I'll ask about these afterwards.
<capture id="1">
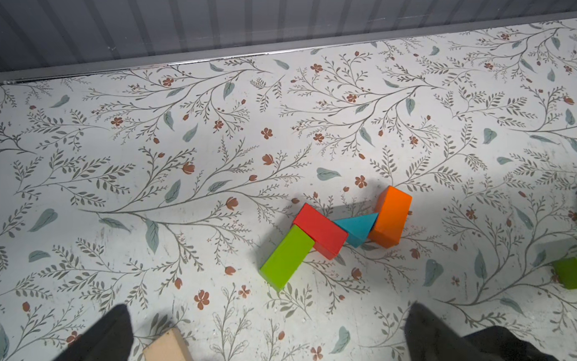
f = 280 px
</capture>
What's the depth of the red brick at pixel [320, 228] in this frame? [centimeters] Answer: In this image, the depth of the red brick at pixel [320, 228] is roughly 32.2 cm.
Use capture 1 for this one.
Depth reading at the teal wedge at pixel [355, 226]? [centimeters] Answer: From where the picture was taken, the teal wedge at pixel [355, 226] is about 32.8 cm away.
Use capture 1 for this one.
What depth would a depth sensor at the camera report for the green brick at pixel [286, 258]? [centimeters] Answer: The estimated depth of the green brick at pixel [286, 258] from the camera is 30.5 cm.
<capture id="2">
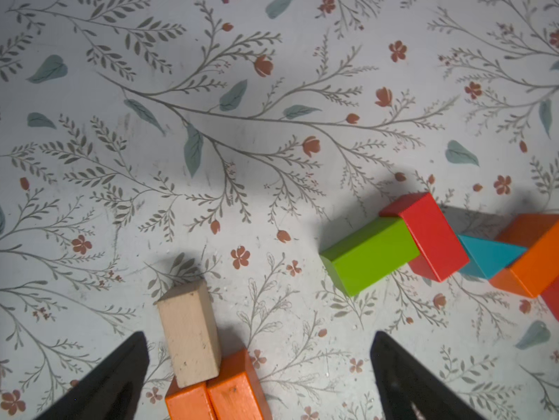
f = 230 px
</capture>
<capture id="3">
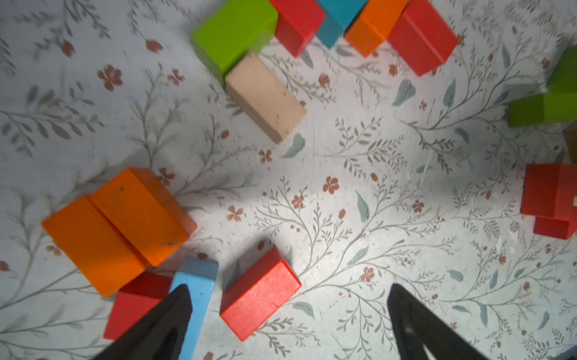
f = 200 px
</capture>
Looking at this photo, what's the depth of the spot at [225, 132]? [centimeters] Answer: The distance from the camera to the spot at [225, 132] comes out to 17.2 cm.
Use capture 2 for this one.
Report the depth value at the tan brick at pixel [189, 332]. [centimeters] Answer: The tan brick at pixel [189, 332] sits 15.8 cm from the camera.
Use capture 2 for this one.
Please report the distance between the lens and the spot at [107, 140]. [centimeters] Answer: Measured from the camera, the spot at [107, 140] is 17.7 cm away.
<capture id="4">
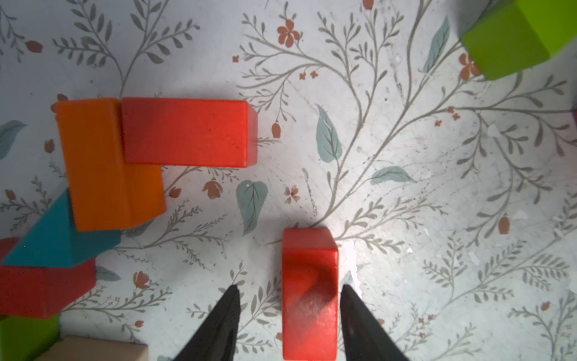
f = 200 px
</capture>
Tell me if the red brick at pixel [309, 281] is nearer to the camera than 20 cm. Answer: Yep.
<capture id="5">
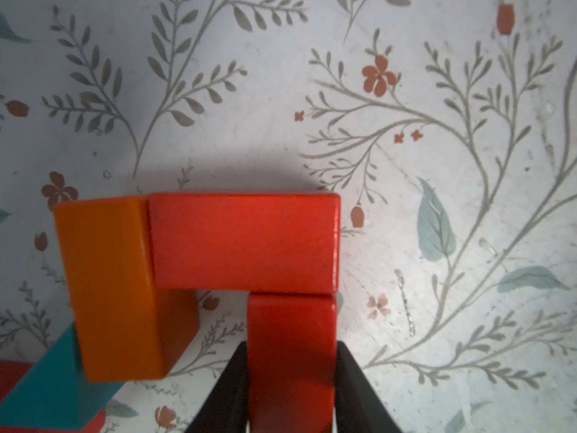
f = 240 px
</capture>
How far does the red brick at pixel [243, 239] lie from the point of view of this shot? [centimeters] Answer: From where the picture was taken, the red brick at pixel [243, 239] is about 7.4 cm away.
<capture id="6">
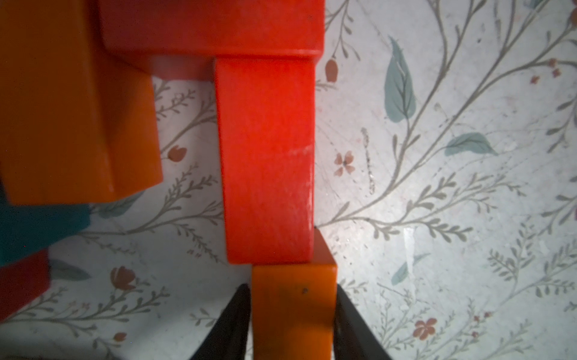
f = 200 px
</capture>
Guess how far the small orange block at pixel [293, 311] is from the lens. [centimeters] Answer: The distance between the lens and the small orange block at pixel [293, 311] is 7.0 cm.
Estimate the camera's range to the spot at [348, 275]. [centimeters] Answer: In camera coordinates, the spot at [348, 275] has a depth of 10.4 cm.
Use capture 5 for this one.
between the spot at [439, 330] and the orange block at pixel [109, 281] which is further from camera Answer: Depth comparison of the spot at [439, 330] and the orange block at pixel [109, 281]: the farther is the spot at [439, 330].
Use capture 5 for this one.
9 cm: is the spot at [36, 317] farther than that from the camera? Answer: Yep.
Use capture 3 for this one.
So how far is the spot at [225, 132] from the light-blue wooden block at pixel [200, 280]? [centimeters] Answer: Going straight from the spot at [225, 132] to the light-blue wooden block at pixel [200, 280] covers 10.9 cm.
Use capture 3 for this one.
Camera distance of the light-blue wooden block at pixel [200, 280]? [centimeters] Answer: The camera sees the light-blue wooden block at pixel [200, 280] at a depth of 14.4 cm.
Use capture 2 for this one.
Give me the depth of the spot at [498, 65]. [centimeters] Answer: The scene depth at the spot at [498, 65] is 22.4 cm.
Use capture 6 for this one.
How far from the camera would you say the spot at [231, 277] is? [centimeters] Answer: The depth of the spot at [231, 277] is 9.9 cm.
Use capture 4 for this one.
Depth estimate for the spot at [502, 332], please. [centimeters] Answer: From the lens, the spot at [502, 332] is about 13.5 cm away.
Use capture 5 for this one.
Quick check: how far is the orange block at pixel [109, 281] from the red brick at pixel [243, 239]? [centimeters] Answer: The estimated distance from the red brick at pixel [243, 239] to the orange block at pixel [109, 281] is 4.7 cm.
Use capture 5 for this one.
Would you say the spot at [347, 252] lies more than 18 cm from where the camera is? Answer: Nope.
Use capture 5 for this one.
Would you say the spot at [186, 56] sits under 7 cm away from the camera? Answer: Nope.
